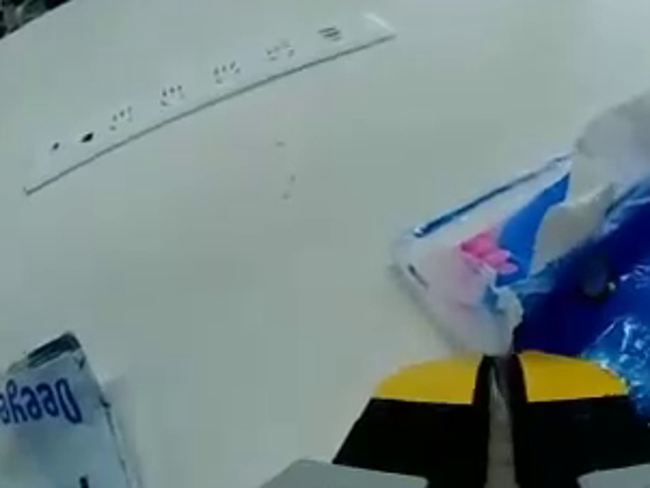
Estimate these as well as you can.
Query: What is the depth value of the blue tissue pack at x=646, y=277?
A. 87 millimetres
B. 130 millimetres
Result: B
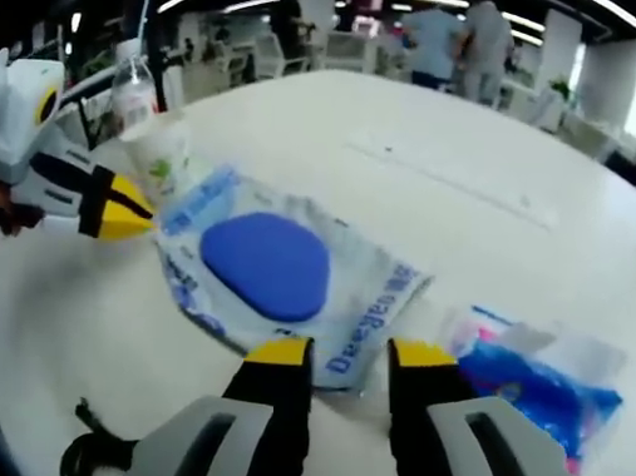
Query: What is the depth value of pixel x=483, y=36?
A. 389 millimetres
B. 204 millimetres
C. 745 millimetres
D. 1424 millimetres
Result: D
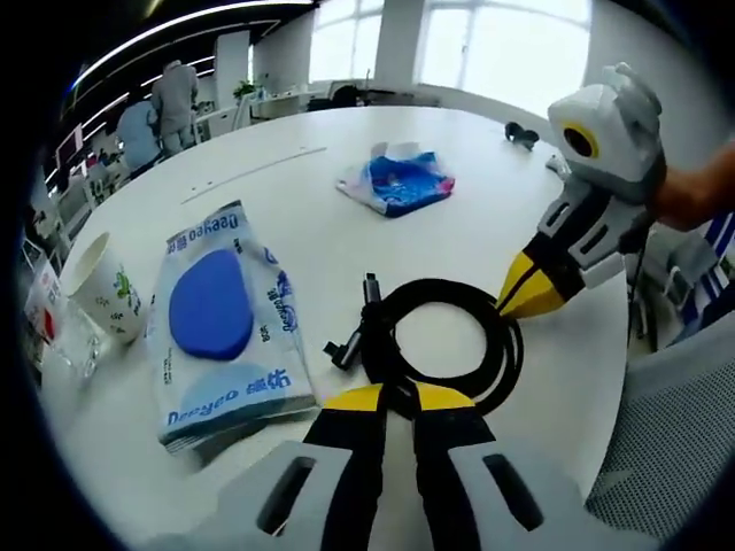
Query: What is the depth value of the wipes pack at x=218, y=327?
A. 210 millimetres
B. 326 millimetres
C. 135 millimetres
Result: C
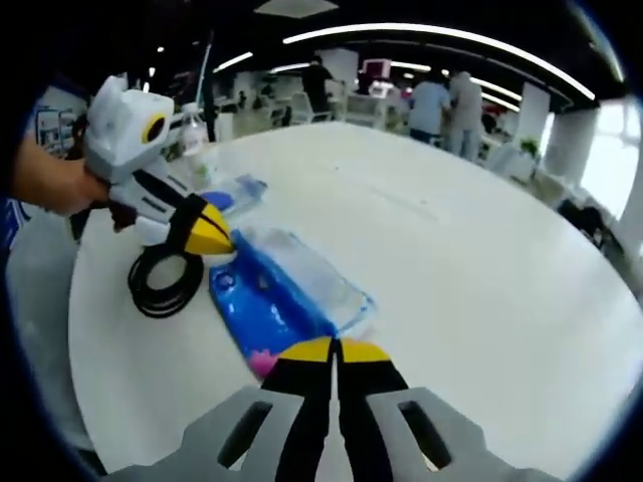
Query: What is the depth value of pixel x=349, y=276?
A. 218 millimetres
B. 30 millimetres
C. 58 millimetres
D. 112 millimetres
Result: A
